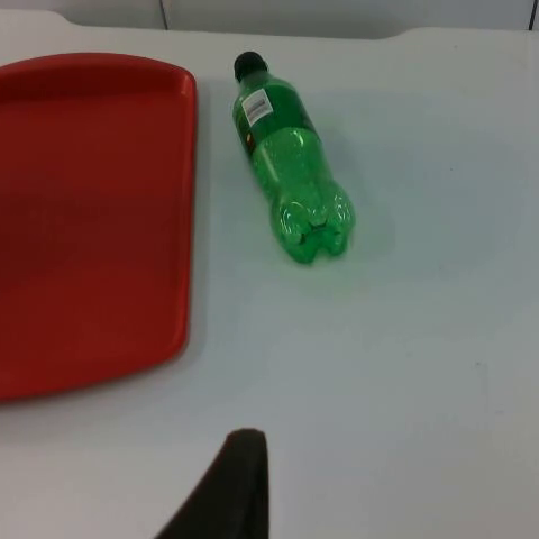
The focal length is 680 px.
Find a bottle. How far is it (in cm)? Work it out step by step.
Position in the image: (311, 208)
Opposite edges: (255, 171), (319, 140)
Span in the image = sqrt((319 - 255)^2 + (171 - 140)^2) = 71 px
True span: about 5.5 cm
Distance from the camera = focal length * true span / span in the image = 680 * 5.5 / 71 = 52.7 cm
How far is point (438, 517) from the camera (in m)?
0.388
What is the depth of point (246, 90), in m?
0.582
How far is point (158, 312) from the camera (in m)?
0.494
